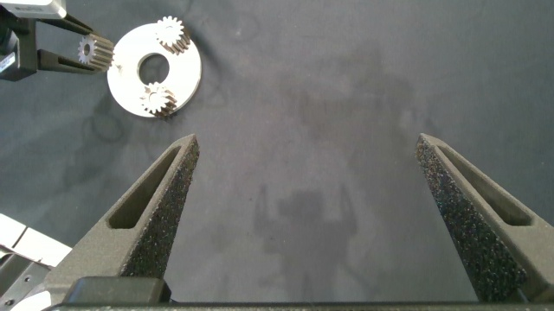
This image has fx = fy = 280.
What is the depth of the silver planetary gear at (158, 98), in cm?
38.3
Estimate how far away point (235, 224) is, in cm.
37.8
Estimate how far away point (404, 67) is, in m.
0.38
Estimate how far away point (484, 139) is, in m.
0.36
